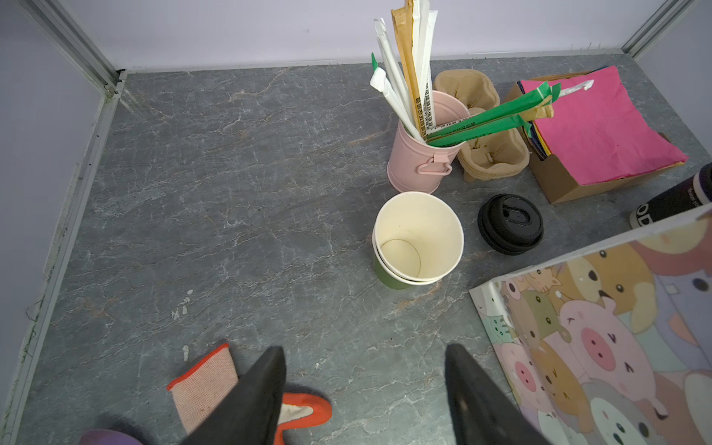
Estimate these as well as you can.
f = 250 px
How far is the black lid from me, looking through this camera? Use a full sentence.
The camera is separated from the black lid by 36.0 cm.
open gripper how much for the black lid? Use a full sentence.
The width across the black lid works out to 8.9 cm.
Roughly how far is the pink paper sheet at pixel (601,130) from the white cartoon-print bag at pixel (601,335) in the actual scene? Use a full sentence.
The segment joining the pink paper sheet and the white cartoon-print bag has a length of 39.8 cm.
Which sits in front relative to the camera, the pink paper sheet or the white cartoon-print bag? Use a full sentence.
Comparing how far the pink paper sheet and the white cartoon-print bag are from the camera, the nearer is the white cartoon-print bag.
